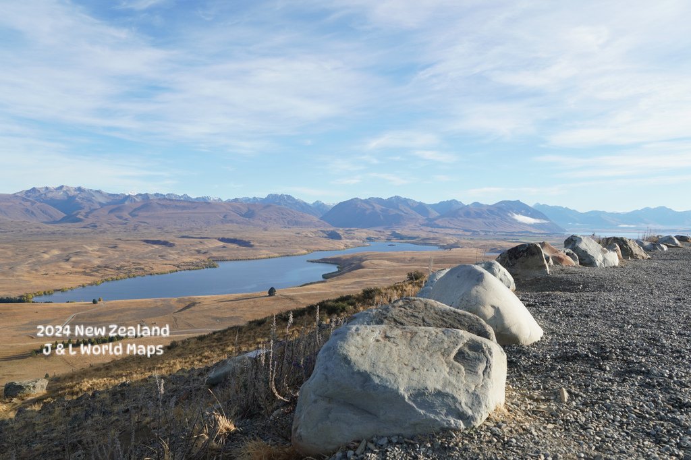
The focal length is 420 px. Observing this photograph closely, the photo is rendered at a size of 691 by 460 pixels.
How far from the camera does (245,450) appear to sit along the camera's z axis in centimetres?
479

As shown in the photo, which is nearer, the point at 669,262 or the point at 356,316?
the point at 356,316

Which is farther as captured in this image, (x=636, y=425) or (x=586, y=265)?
(x=586, y=265)

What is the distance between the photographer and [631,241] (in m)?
27.0

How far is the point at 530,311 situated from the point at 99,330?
164ft

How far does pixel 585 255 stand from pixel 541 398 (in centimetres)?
1982

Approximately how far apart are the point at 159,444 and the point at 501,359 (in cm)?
440

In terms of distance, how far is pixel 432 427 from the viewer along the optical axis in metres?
4.41

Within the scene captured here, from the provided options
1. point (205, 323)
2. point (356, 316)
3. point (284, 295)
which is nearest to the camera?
point (356, 316)

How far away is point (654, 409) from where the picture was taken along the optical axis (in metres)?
5.27

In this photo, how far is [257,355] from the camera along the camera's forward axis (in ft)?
29.0

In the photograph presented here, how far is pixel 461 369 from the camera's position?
4.97 m

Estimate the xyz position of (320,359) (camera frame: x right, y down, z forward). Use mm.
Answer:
(-312, 1596, 5129)

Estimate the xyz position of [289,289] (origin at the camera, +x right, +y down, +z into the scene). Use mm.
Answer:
(-9097, 9641, 67062)

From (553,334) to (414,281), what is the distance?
48.4 feet

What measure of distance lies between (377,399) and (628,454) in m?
2.56

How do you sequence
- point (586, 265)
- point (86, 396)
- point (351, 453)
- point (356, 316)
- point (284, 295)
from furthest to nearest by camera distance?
point (284, 295) → point (586, 265) → point (86, 396) → point (356, 316) → point (351, 453)

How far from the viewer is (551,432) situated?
15.2ft

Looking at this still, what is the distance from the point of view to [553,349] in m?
7.71

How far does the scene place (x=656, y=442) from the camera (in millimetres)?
4500

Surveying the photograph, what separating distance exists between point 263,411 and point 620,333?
7.49 m

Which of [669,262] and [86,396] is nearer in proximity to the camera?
[86,396]

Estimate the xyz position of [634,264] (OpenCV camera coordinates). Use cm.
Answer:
(1536, 185, 2206)
